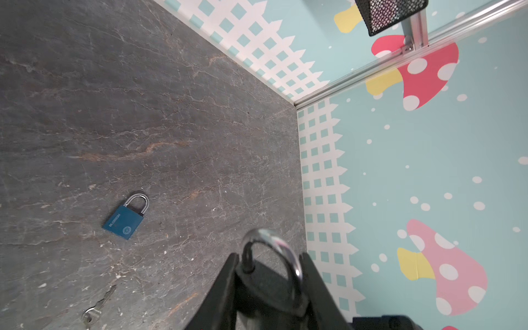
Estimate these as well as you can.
> How much is the width of the blue padlock? Use mm. Just the number.
37
> Range to the blue padlock? Use mm. Just the number.
272
